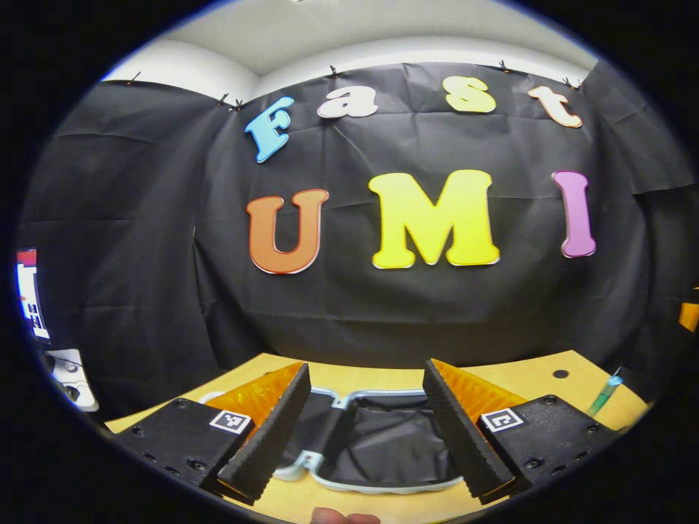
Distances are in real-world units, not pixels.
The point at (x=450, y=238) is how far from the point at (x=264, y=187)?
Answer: 0.645 m
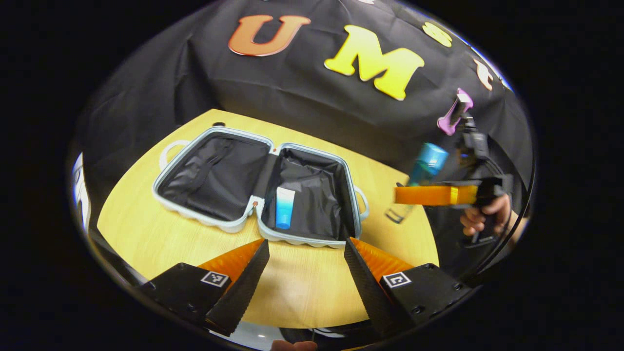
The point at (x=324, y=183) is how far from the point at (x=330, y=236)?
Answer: 0.185 m
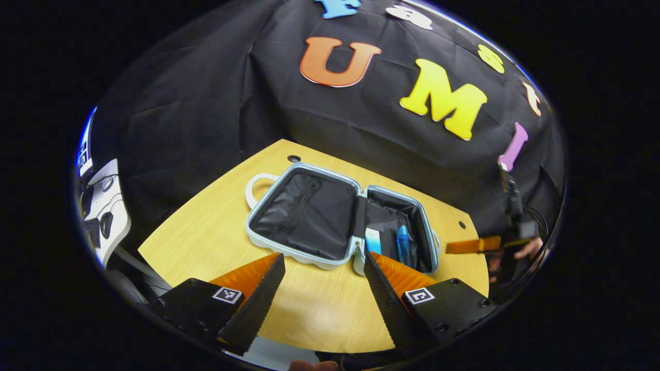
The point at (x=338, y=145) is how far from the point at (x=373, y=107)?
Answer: 0.230 m
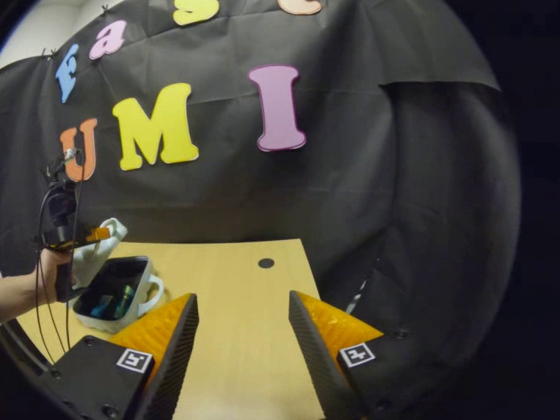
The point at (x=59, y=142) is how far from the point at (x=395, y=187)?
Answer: 1.594 m
